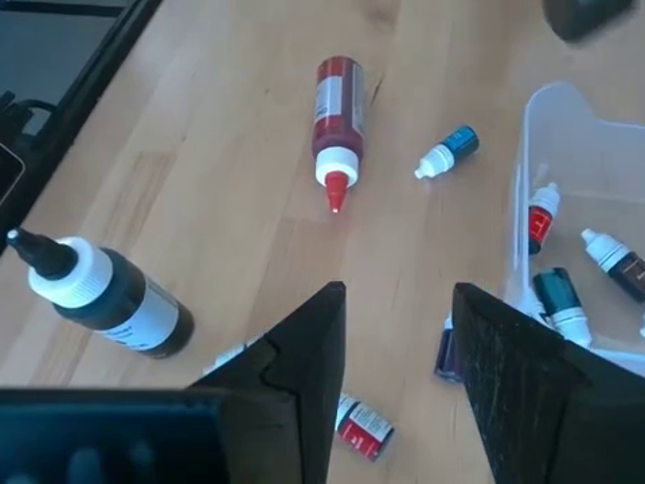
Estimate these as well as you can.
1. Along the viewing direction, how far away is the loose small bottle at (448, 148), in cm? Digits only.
28.0
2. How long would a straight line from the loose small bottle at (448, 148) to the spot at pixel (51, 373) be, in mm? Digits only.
276
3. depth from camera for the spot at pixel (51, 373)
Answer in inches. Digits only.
10.4
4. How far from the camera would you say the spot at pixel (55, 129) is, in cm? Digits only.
35.7
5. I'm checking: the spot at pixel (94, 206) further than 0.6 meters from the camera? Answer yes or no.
No.
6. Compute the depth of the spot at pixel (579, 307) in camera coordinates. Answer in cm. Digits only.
21.7
